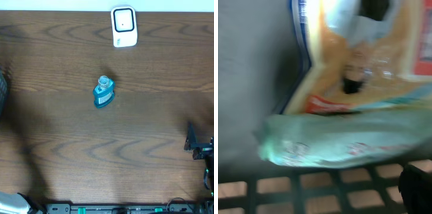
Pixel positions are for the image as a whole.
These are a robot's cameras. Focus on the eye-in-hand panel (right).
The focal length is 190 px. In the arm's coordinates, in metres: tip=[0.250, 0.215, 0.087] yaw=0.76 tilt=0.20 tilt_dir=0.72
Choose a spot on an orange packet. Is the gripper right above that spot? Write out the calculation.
Orange packet: pixel (383, 65)
Where the gripper would land: (298, 149)
Gap right in the picture ~ 0.046 m
Gap up in the picture ~ 0.047 m
Picture right, in the arm's axes = (cos(yaw), sin(yaw)) = (cos(0.76), sin(0.76)) = (0.725, 0.689)
Picture up, in the arm's axes = (-sin(yaw), cos(yaw)) = (-0.689, 0.725)
Move = gap right * picture right + gap up * picture up = 0.046 * (0.725, 0.689) + 0.047 * (-0.689, 0.725) = (0.001, 0.066) m
Target = tip + move = (0.250, 0.215) + (0.001, 0.066) = (0.251, 0.281) m
Length of the move = sqrt(0.001**2 + 0.066**2) = 0.066 m
Lined up (within 0.02 m)? 0.066 >= 0.02, so no
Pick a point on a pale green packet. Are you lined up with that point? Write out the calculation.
Pale green packet: pixel (365, 140)
Where the gripper would land: (298, 149)
Gap right in the picture ~ 0.042 m
Gap up in the picture ~ 0.002 m
Picture right, in the arm's axes = (cos(yaw), sin(yaw)) = (cos(0.76), sin(0.76)) = (0.725, 0.689)
Picture up, in the arm's axes = (-sin(yaw), cos(yaw)) = (-0.689, 0.725)
Move = gap right * picture right + gap up * picture up = 0.042 * (0.725, 0.689) + 0.002 * (-0.689, 0.725) = (0.029, 0.030) m
Target = tip + move = (0.250, 0.215) + (0.029, 0.030) = (0.279, 0.245) m
Length of the move = sqrt(0.029**2 + 0.030**2) = 0.042 m
Lined up (within 0.02 m)? 0.042 >= 0.02, so no
